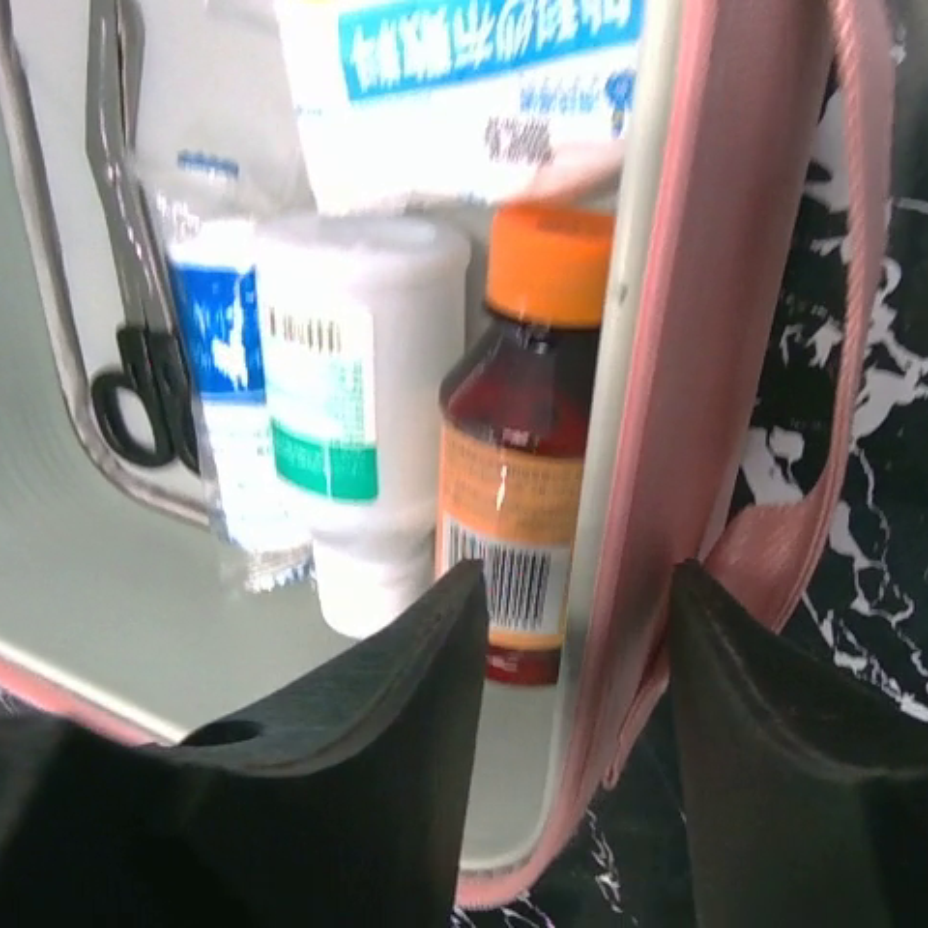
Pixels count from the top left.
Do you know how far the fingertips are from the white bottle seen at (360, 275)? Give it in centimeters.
6.8 cm.
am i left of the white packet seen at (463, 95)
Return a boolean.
False
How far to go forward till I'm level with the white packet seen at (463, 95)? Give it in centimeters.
7.4 cm.
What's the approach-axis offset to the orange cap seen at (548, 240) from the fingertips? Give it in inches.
1.8 in.
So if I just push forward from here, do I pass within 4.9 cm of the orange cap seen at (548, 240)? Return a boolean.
True
